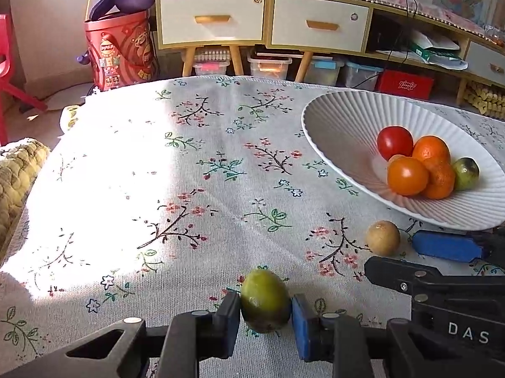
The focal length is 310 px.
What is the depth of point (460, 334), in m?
0.108
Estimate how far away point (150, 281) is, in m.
0.180
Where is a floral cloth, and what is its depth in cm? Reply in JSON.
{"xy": [175, 187], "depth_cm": 24.1}
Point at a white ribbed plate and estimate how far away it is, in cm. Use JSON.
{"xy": [342, 123], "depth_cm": 28.5}
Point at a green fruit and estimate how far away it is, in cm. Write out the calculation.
Pixel: (264, 296)
Edges: (260, 268), (269, 332)
Size in pixels = √((269 - 260)² + (332 - 268)²) = 65 px
Real size ≈ 3.2 cm
Distance = focal length × real size / size in pixels = 310 × 3.2 / 65 = 15.3 cm
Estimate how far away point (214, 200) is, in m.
0.236
